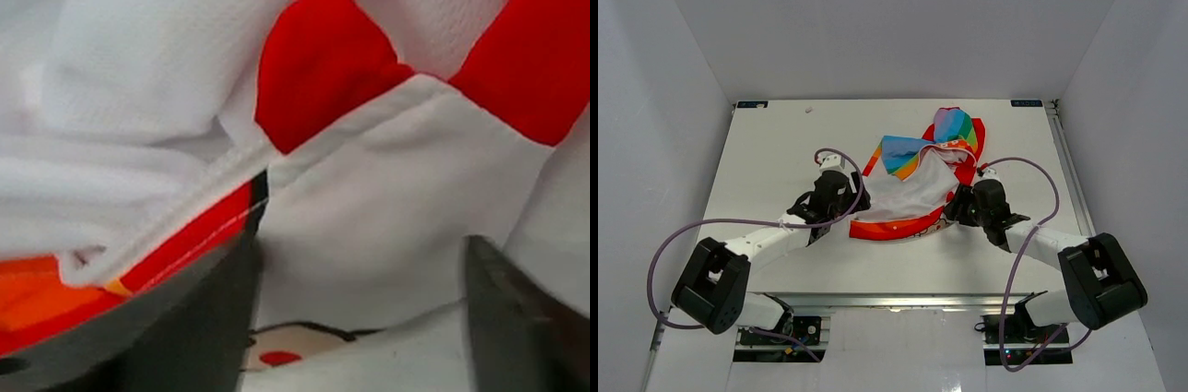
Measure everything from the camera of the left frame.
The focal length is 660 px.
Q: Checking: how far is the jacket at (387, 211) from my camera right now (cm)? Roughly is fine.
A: Seen from the camera, the jacket at (387, 211) lies at a depth of 13 cm.
